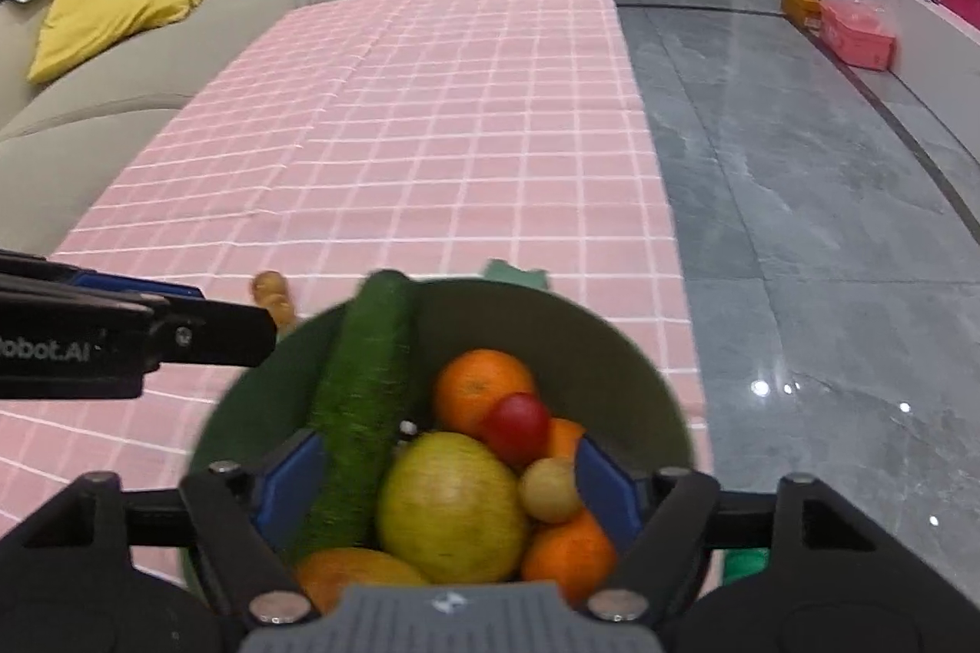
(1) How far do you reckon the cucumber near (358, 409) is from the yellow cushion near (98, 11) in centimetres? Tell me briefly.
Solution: Estimated: 143.9 centimeters.
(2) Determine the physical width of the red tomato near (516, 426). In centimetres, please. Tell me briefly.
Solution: roughly 2.9 centimeters
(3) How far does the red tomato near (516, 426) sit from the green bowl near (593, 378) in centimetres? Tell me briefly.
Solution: It comes to 4.3 centimeters.
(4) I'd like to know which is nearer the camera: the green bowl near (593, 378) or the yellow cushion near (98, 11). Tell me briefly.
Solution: The green bowl is closer to the camera.
